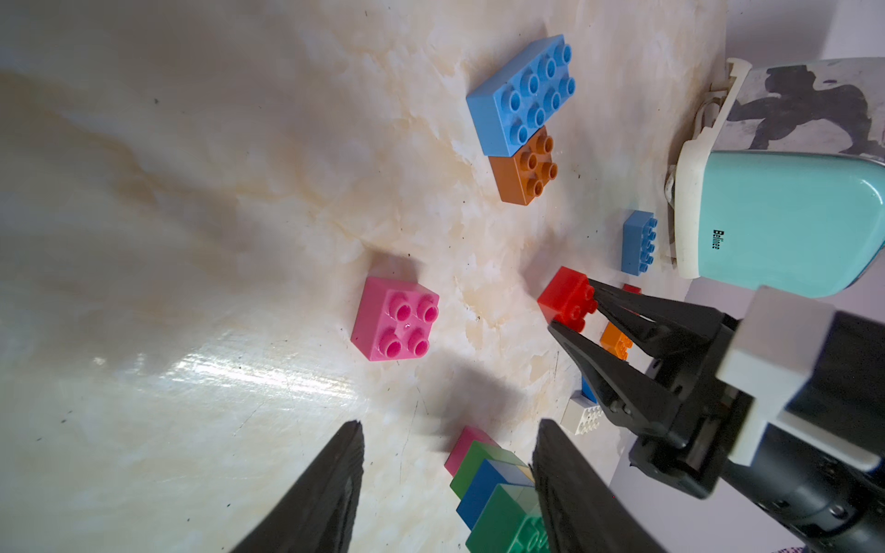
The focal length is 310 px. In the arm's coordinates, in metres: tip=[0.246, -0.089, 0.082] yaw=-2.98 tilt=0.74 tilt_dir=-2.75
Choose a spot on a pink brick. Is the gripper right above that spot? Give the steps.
Pink brick: pixel (395, 319)
Going straight down, the gripper lands at: (357, 354)
Gap right in the image: about 0.013 m
Gap up in the image: about 0.017 m
Image right, in the arm's axes = (cos(yaw), sin(yaw)) = (cos(-2.98), sin(-2.98)) = (-0.987, -0.161)
Image up, in the arm's axes = (-sin(yaw), cos(yaw)) = (0.161, -0.987)
Move = gap right * image right + gap up * image up = 0.013 * (-0.987, -0.161) + 0.017 * (0.161, -0.987) = (-0.010, -0.019) m
Goal = tip + move = (0.246, -0.089) + (-0.010, -0.019) = (0.236, -0.108) m
Distance to move = sqrt((-0.010)^2 + (-0.019)^2) = 0.021 m
Lined up (within 0.02 m)? 0.021 >= 0.02, so no
